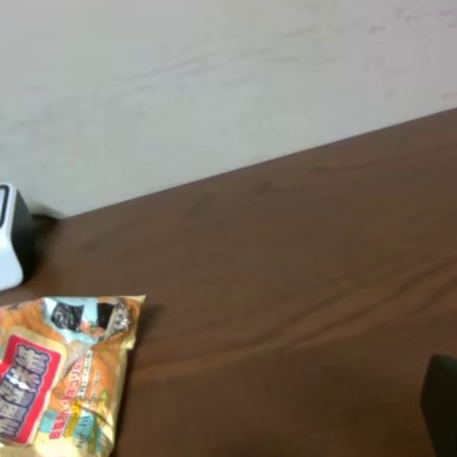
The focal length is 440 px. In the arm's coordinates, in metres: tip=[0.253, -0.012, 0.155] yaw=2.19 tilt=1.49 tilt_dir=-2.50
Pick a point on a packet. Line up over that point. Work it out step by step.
Packet: at (53, 371)
Going straight down, the gripper lands: below the image
Offset right in the image ≈ -0.139 m
Offset up in the image ≈ 0.159 m
Image right, in the arm's axes = (cos(yaw), sin(yaw)) = (cos(2.19), sin(2.19)) = (-0.580, 0.814)
Image up, in the arm's axes = (-sin(yaw), cos(yaw)) = (-0.814, -0.580)
Move = offset right · image right + offset up · image up = -0.139 · (-0.580, 0.814) + 0.159 · (-0.814, -0.580) = (-0.049, -0.205) m
New position = tip + move = (0.253, -0.012) + (-0.049, -0.205) = (0.204, -0.217) m
Distance to move = √((-0.049)² + (-0.205)²) = 0.211 m
Lined up before moving (within 0.02 m)? 0.211 ≥ 0.02, so no
